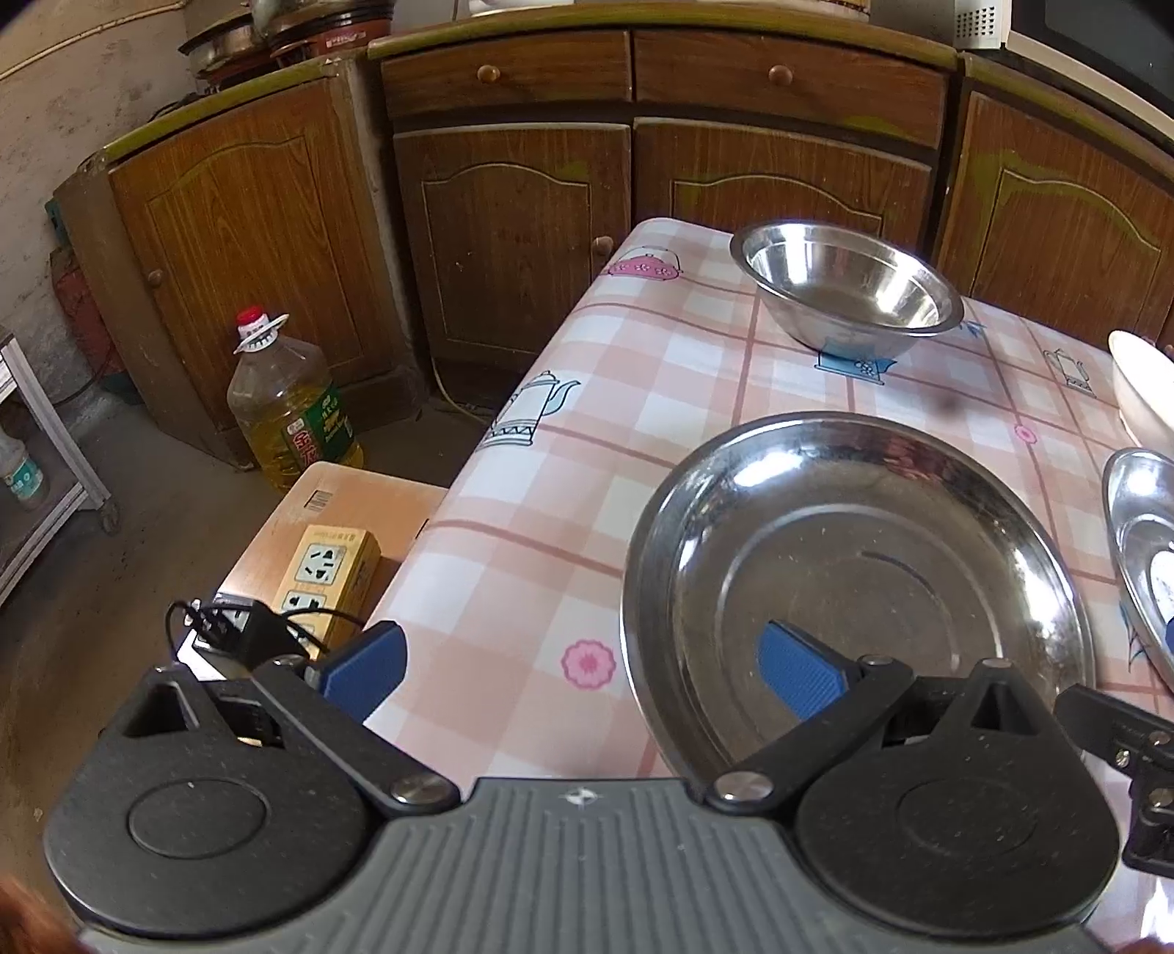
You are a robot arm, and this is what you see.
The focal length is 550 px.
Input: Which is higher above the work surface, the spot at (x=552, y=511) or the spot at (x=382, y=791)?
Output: spot at (x=382, y=791)
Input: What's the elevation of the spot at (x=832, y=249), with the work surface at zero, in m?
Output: 0.038
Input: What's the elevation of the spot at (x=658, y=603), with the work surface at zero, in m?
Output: 0.018
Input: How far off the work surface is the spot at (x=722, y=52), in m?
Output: 0.177
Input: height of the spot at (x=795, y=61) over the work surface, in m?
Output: 0.180
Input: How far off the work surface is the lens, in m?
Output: 0.185
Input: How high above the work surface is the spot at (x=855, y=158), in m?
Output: 0.075
